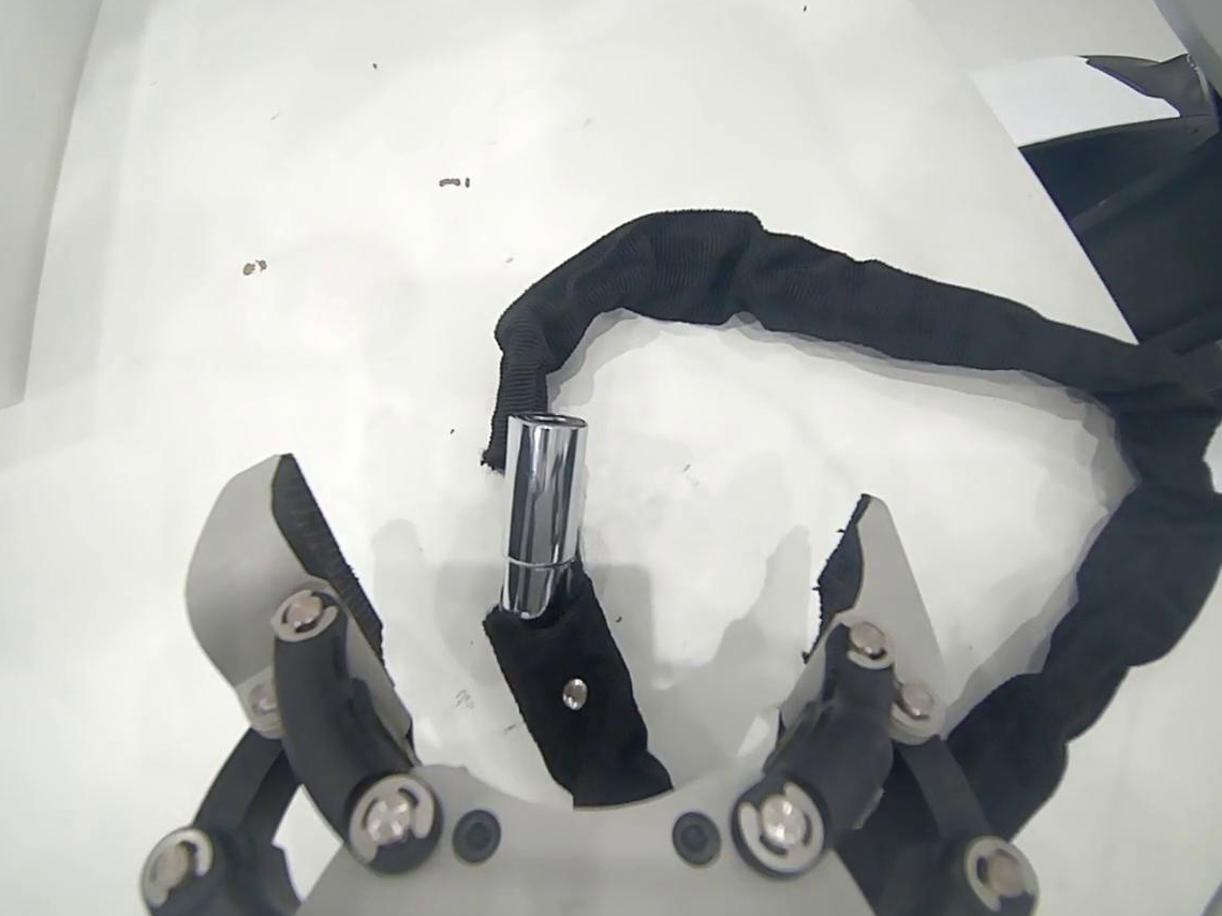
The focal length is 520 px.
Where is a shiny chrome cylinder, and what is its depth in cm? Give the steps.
Position in the image: (543, 472)
Edge pixels: (538, 616), (547, 414)
Apparent size = √((547 - 538)² + (616 - 414)²) = 202 px
Real size ≈ 4.8 cm
Depth = focal length · real size / apparent size = 520 · 4.8 / 202 = 12.4 cm
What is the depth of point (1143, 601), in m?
0.125
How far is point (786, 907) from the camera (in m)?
0.052
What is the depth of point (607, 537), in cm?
15.3
